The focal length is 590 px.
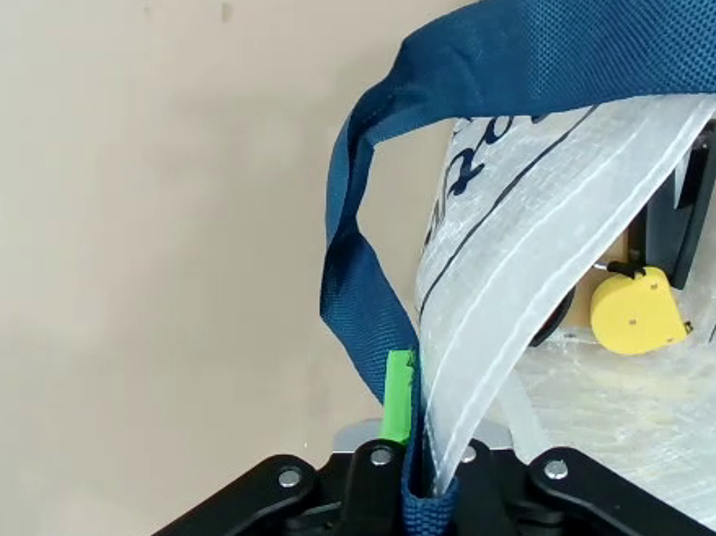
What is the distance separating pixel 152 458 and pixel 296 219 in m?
0.209

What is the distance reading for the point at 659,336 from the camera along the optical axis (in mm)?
350

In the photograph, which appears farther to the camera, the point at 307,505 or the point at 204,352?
the point at 204,352

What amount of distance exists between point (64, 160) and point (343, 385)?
24.6 cm

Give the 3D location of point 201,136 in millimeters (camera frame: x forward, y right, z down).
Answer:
(366, -102, -84)

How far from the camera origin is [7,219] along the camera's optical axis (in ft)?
1.223

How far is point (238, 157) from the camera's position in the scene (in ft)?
1.210

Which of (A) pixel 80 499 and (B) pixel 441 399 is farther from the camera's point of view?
(A) pixel 80 499

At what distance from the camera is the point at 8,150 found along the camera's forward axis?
0.364 metres

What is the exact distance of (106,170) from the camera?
1.209 feet

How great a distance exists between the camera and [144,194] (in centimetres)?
37.2

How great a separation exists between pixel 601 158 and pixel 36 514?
1.642ft

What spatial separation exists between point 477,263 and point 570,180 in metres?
0.027

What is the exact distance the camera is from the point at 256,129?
366 millimetres

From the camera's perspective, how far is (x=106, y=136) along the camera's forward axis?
364 millimetres

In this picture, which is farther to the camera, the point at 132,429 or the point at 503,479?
the point at 132,429

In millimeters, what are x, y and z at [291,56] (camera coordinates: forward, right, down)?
(358, -44, -134)

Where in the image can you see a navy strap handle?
(364,264)
